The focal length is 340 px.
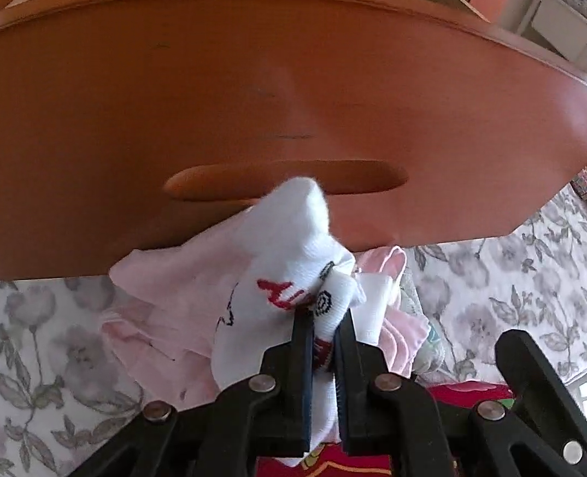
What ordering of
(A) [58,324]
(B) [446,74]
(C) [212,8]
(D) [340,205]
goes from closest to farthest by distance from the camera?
1. (C) [212,8]
2. (B) [446,74]
3. (D) [340,205]
4. (A) [58,324]

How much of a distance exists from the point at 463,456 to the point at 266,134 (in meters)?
0.11

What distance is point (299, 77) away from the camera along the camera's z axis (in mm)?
86

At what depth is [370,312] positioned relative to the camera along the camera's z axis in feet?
0.38

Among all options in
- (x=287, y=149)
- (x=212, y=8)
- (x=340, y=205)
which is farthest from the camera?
(x=340, y=205)

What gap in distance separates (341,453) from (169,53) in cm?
15.8

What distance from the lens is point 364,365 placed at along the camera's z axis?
85mm

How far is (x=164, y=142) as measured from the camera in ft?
0.32

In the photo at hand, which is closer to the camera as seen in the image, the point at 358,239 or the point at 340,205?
the point at 340,205

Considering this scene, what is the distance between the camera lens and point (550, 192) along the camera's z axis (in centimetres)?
17.7

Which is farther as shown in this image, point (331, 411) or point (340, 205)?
point (340, 205)

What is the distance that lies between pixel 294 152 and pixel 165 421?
92 millimetres

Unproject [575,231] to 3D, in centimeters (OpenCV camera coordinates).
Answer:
(48.5, -1.0, 42.9)

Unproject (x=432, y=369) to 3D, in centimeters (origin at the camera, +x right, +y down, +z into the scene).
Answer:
(12.9, 12.5, 28.1)

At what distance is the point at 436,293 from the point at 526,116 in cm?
25.4

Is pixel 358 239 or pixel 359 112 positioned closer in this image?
pixel 359 112

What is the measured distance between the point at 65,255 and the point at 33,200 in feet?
0.15

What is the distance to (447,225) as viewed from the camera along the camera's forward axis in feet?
0.63

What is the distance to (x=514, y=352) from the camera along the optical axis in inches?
3.47

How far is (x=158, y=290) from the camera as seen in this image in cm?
14.9

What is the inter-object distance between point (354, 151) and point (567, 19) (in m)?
0.79

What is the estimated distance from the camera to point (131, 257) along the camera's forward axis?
0.15 m

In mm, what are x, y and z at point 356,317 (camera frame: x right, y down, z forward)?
(22, 28, 115)
